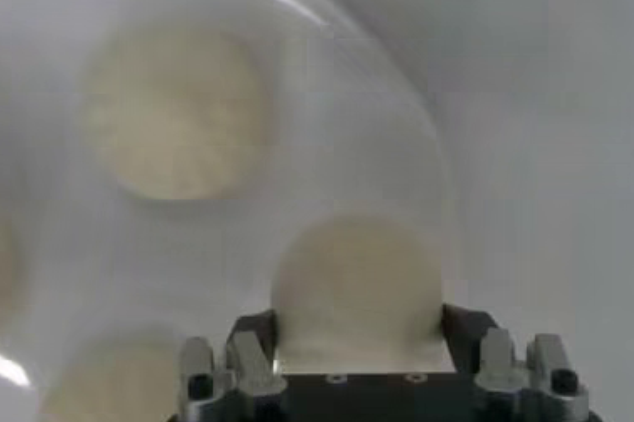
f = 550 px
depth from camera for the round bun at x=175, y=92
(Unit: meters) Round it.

In camera coordinates, the round bun at x=175, y=92 has a depth of 0.25 m.

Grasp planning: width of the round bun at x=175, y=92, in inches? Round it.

The round bun at x=175, y=92 has a width of 3 in.

